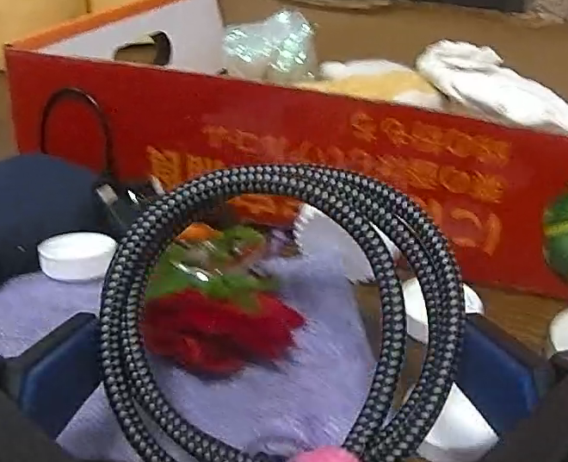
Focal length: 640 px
For this image, determine the depth of point 226,419. Answer in cm.
17.5
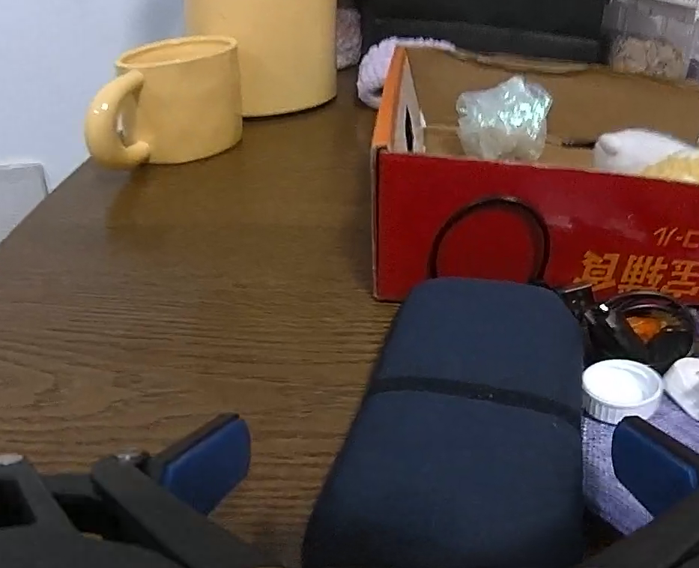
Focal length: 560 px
For this image, determine the depth of point 260,399. Answer in cm.
20.2
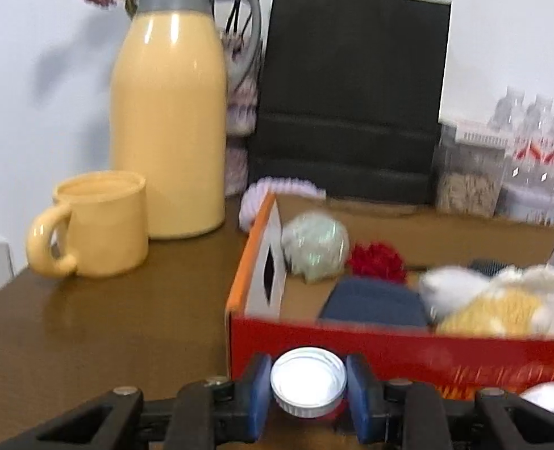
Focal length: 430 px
For this image, determine the depth of point 187,43. Answer in cm.
41.3
